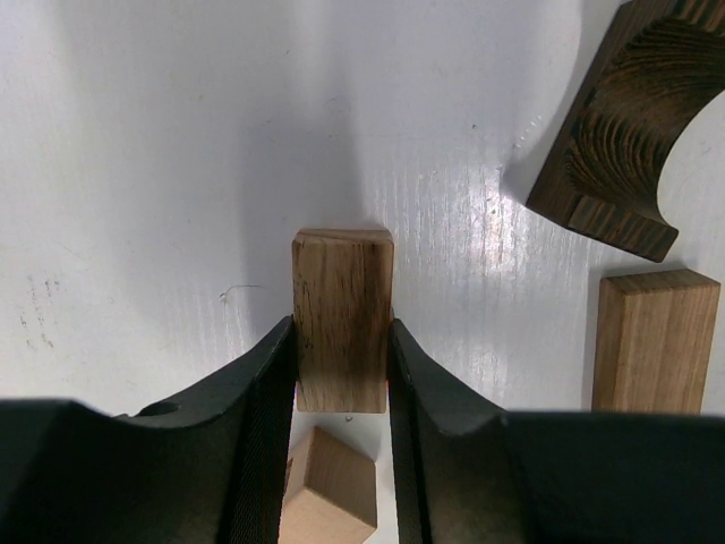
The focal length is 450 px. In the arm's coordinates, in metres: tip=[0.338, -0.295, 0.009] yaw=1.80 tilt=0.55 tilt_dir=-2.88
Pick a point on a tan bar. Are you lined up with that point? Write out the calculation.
Tan bar: at (342, 272)
Spot straight below the gripper: (343, 327)
Gap right in the picture ≈ 0.000 m
Gap up in the picture ≈ 0.024 m
Picture right, in the arm's axes = (cos(yaw), sin(yaw)) = (cos(1.80), sin(1.80)) = (-0.227, 0.974)
Picture up, in the arm's axes = (-sin(yaw), cos(yaw)) = (-0.974, -0.227)
Move = gap right × picture right + gap up × picture up = 0.000 × (-0.227, 0.974) + 0.024 × (-0.974, -0.227) = (-0.023, -0.005) m
Goal = tip + move = (0.338, -0.295) + (-0.023, -0.005) = (0.315, -0.300) m
Length of the move = √((-0.023)² + (-0.005)²) = 0.024 m
Lined up (within 0.02 m)? 0.024 ≥ 0.02, so no
